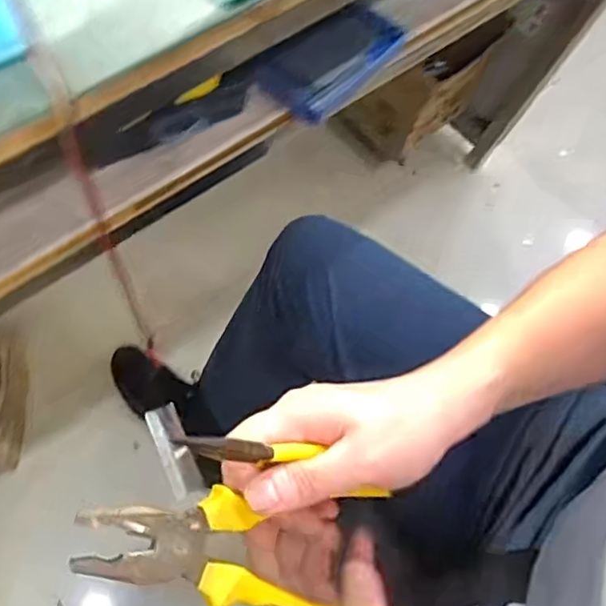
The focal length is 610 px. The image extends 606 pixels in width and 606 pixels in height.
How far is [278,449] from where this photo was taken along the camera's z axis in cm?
31.5

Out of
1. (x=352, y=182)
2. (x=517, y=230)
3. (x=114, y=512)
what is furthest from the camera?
(x=517, y=230)

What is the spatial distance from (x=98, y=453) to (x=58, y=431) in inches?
3.09

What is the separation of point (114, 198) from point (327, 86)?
0.214m

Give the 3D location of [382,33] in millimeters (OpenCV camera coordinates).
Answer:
(66, -240, 546)

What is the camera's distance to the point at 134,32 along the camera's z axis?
0.339 meters

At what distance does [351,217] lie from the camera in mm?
1249

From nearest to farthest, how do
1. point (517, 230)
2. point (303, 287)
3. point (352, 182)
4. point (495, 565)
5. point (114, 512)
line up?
point (114, 512), point (495, 565), point (303, 287), point (352, 182), point (517, 230)

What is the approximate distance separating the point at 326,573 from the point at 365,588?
0.058m

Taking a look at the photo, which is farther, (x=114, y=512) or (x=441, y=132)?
(x=441, y=132)

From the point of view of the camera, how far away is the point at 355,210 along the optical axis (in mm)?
1244

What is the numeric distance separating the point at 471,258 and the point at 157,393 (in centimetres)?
74.1

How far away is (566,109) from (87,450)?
3.530 feet

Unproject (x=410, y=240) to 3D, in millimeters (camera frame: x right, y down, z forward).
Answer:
(208, -135, 1316)

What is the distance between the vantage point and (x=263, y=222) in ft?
3.693

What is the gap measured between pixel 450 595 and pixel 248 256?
749mm

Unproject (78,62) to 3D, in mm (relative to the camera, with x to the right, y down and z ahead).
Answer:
(-128, -138, 320)

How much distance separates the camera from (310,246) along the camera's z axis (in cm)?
61.3

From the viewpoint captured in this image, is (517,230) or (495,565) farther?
(517,230)

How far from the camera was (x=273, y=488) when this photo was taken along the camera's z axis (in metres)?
0.307

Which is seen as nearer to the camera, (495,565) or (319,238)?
(495,565)

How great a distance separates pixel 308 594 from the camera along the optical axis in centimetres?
37.5

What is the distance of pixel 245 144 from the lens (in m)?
0.507
